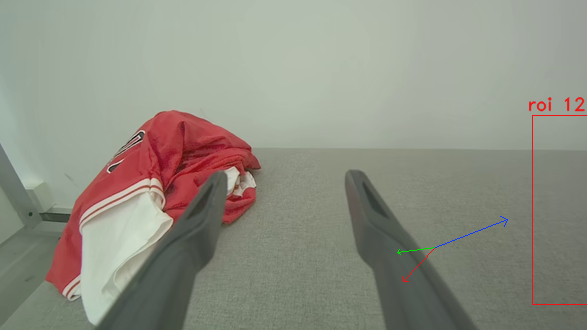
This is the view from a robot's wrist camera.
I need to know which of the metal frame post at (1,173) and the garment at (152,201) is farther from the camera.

metal frame post

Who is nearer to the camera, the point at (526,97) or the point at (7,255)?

point at (526,97)

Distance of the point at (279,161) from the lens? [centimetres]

48.1

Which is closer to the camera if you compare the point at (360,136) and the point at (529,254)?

point at (529,254)

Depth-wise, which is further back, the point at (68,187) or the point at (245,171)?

point at (68,187)

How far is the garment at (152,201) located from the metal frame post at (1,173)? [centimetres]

82.5

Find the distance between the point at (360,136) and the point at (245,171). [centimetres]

36.0

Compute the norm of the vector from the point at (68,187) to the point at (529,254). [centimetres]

109.6

